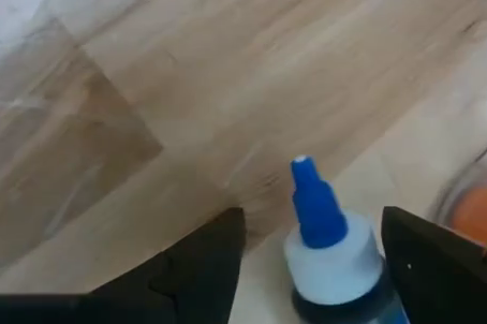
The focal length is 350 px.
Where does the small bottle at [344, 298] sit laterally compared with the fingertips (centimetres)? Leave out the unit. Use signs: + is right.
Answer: +0.7
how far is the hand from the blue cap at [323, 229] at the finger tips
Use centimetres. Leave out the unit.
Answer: 1.3
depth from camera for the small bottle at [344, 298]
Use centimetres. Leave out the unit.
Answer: 9.7
